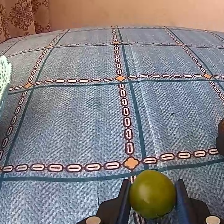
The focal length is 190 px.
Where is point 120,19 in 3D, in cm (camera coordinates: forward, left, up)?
(107.1, -2.9, 56.8)

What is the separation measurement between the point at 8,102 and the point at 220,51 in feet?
1.265

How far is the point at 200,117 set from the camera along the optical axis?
19.2 cm

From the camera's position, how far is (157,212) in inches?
3.77

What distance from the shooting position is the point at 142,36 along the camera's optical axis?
388 mm

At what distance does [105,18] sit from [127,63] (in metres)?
0.936

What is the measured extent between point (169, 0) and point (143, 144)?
3.668 feet

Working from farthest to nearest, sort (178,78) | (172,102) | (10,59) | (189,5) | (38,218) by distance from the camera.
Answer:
(189,5) > (10,59) > (178,78) > (172,102) > (38,218)

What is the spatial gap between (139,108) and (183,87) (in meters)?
0.074

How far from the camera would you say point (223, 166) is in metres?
0.143

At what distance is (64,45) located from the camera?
13.60 inches

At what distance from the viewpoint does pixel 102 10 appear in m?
1.035

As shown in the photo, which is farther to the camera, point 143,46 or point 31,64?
point 143,46

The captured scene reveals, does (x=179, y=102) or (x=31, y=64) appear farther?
(x=31, y=64)

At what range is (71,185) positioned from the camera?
140 millimetres

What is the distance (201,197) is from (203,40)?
14.82 inches

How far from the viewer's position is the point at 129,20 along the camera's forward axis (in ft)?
3.535

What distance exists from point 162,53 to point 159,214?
0.271 metres

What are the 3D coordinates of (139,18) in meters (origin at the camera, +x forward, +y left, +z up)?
(1.068, -0.139, 0.576)

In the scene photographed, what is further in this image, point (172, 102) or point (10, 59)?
point (10, 59)

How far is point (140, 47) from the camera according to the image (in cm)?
33.0

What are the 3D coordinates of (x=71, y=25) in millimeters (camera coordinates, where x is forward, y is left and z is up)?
(1087, 268, 539)

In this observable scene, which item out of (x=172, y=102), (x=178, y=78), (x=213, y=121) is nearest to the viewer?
(x=213, y=121)
